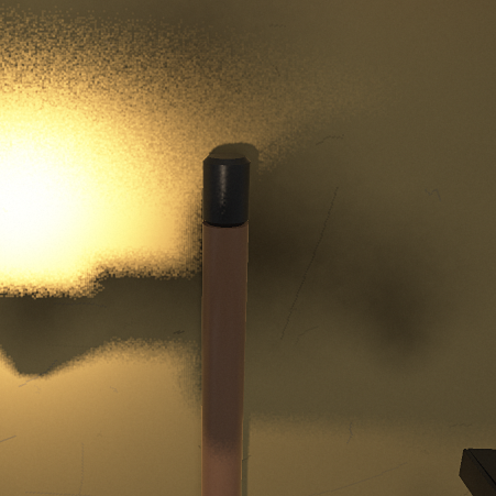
How far left/right must the TCP travel to sit in line with the surface at column 125, row 293 (inches)?
For the surface at column 125, row 293: 0.7 in to the left.
Looking at this photo, what's the depth of the pen at pixel column 223, row 328 (inches)?
That's 4.9 in.
Report fingertip-to-surface at column 113, row 162 range. Give it in inches.
That's about 2.4 in.
camera image wise should i go up or down to be aiming at the pen at pixel column 223, row 328
Looks like up.
Find the distance between the surface at column 125, row 293 and the camera. Give it in inches.
Around 5.2 in.
